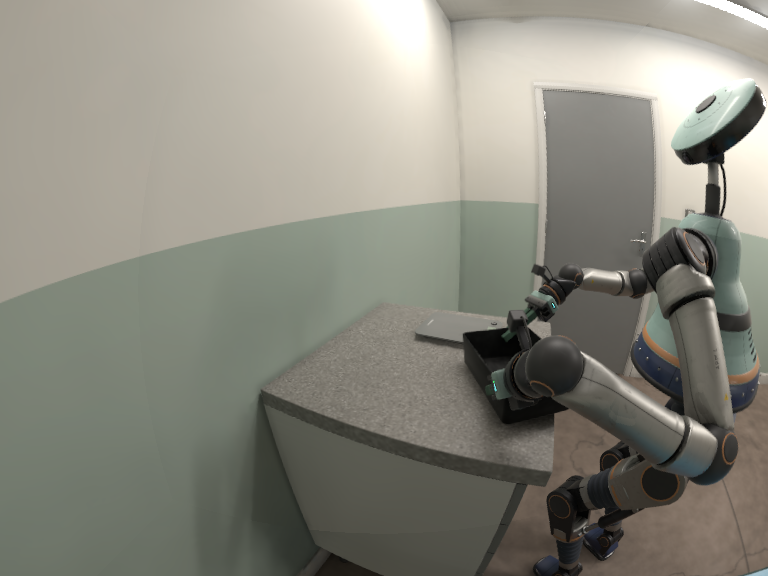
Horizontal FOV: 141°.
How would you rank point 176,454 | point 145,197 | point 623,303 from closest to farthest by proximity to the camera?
point 145,197, point 176,454, point 623,303

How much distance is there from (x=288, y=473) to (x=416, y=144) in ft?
4.335

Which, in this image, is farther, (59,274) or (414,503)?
(414,503)

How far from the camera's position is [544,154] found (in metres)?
1.730

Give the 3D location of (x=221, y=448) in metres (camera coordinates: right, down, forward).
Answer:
(-0.329, 0.325, 0.516)

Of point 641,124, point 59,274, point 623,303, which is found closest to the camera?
point 59,274

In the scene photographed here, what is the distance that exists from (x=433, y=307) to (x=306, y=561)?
1382mm

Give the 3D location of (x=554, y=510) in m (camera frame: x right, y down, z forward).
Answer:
(0.506, 0.661, 0.666)

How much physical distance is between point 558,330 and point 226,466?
7.188 ft

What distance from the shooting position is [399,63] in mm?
1046

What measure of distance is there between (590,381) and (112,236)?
0.626m

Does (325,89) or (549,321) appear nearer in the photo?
(325,89)

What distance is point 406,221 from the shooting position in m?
1.252

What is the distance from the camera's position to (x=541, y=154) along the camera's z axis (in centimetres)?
173.7

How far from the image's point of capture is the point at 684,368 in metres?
0.276

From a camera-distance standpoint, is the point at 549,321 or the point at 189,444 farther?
the point at 549,321

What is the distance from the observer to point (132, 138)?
0.314 metres

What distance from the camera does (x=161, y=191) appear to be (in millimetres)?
381

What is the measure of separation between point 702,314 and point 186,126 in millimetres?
826

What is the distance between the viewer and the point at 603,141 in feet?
5.002

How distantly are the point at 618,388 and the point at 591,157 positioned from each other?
1.983m

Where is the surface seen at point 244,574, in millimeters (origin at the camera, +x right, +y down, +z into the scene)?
(-373, 767, 525)

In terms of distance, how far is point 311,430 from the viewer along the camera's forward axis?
1.879 ft
